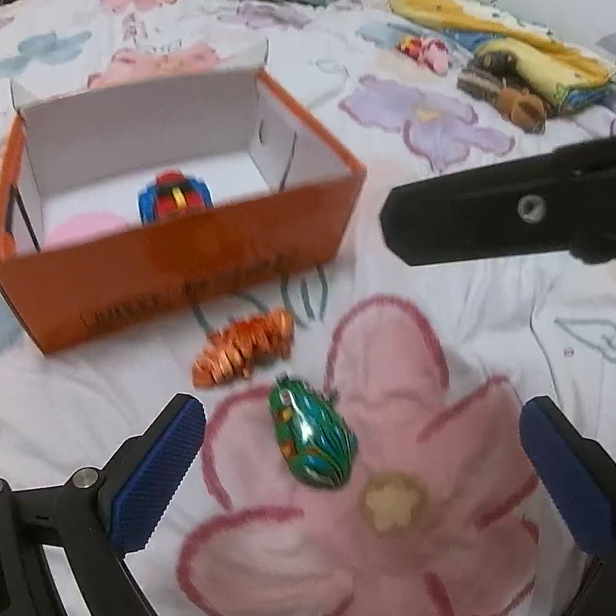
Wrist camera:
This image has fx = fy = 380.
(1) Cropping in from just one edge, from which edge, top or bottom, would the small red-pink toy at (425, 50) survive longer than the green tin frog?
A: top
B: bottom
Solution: B
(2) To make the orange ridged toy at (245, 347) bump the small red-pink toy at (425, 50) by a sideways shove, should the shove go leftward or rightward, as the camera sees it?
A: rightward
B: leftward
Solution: A
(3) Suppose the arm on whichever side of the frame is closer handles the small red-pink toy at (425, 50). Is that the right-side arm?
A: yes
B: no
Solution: A
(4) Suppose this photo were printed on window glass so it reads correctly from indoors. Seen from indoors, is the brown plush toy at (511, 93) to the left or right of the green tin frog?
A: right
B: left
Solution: A
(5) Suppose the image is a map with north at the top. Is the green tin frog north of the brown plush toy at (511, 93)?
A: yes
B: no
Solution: B
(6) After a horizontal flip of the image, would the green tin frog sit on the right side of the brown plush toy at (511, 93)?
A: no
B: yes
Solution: B
